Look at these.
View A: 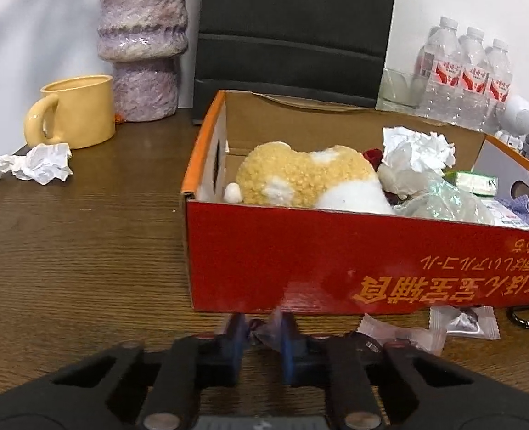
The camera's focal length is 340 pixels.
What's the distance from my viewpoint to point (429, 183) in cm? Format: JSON {"estimate_cm": 20.2}
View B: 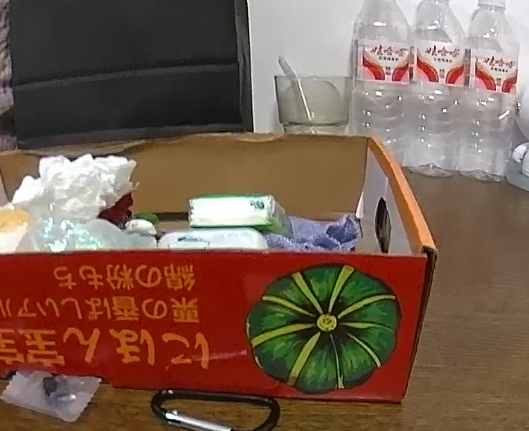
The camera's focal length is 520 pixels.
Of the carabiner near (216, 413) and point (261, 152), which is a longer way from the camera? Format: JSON {"estimate": "point (261, 152)"}
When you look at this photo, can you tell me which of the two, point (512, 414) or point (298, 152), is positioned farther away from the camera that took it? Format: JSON {"estimate": "point (298, 152)"}
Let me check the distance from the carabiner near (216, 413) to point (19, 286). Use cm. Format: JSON {"estimate_cm": 10.1}
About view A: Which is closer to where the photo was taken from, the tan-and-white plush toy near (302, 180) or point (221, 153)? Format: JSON {"estimate": "tan-and-white plush toy near (302, 180)"}
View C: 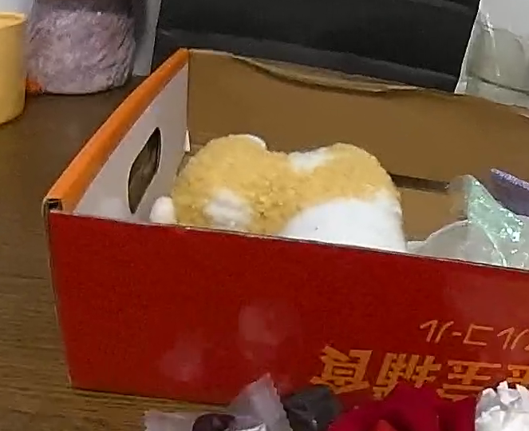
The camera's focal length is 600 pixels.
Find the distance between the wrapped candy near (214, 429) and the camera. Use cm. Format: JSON {"estimate_cm": 18.4}
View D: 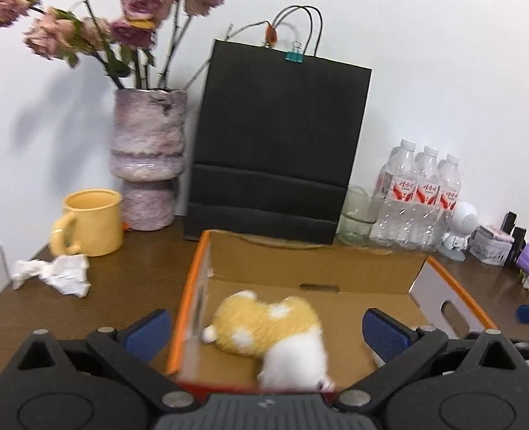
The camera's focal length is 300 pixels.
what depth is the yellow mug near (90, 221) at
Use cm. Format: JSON {"estimate_cm": 37.4}
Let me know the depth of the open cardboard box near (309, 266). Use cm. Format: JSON {"estimate_cm": 40.0}
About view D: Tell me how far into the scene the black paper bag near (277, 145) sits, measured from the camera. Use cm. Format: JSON {"estimate_cm": 46.1}
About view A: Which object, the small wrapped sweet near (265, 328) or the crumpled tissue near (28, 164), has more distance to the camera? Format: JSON {"estimate": "crumpled tissue"}
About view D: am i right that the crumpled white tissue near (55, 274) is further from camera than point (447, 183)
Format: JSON {"estimate": false}
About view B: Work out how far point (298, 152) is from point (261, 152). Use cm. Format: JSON {"estimate_cm": 2.8}
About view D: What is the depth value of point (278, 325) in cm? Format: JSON {"estimate_cm": 25.7}
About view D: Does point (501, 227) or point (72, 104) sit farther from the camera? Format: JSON {"estimate": "point (501, 227)"}
